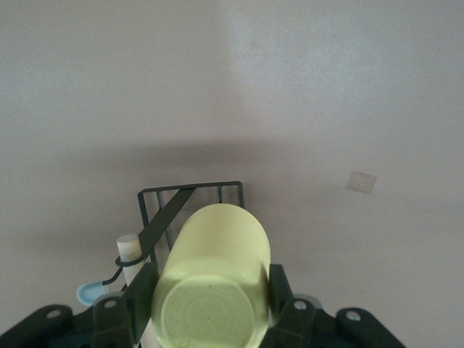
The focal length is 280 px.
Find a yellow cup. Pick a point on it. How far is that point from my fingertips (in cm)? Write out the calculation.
Where the fingertips would meet: pixel (215, 277), depth ~ 16.4 cm
Yellow cup: pixel (210, 296), depth ~ 12.7 cm
Ahead = object depth - fingertip depth = 12.7 - 16.4 = -3.7 cm
Right of the fingertips ~ 0.0 cm
Down from the fingertips ~ -0.4 cm
Distance = sqrt(ahead**2 + right**2 + down**2) = sqrt((-3.7)**2 + 0.0**2 + (-0.4)**2) = 3.7 cm
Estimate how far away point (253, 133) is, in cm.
32.9
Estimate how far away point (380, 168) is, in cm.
32.5
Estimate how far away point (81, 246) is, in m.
0.385
